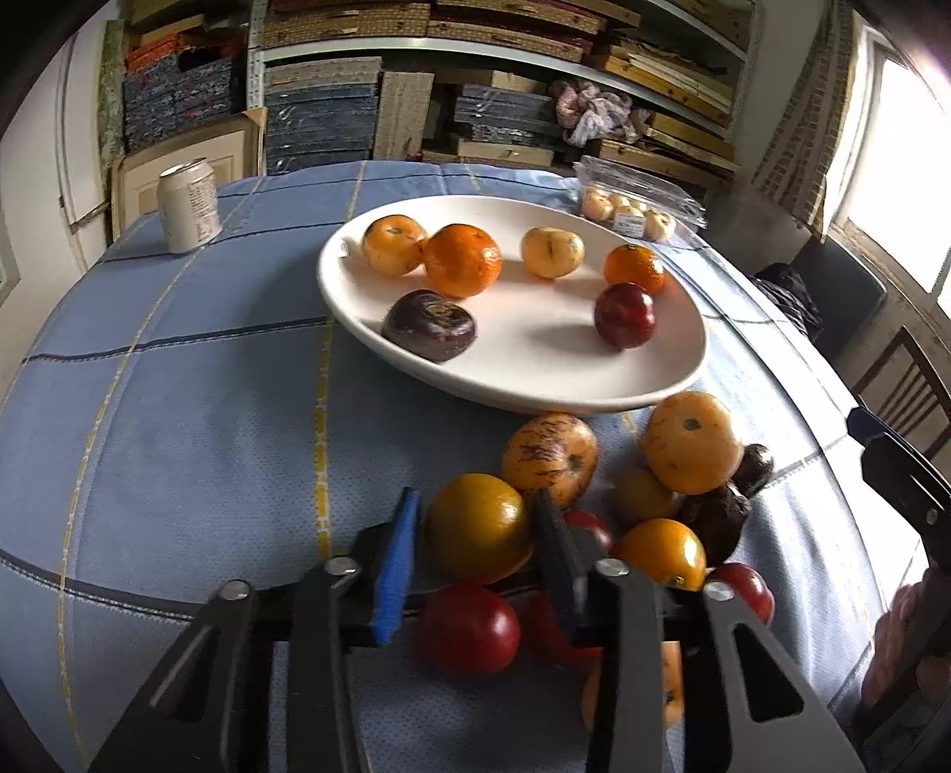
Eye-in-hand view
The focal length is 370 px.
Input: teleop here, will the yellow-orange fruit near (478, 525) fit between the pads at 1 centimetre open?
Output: No.
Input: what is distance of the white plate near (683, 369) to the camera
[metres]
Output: ~0.181 metres.
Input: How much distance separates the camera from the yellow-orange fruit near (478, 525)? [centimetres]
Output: ~10.6 centimetres.
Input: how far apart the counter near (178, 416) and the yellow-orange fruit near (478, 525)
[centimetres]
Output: ~16.6 centimetres.
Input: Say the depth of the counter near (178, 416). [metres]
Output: ~0.145 metres.
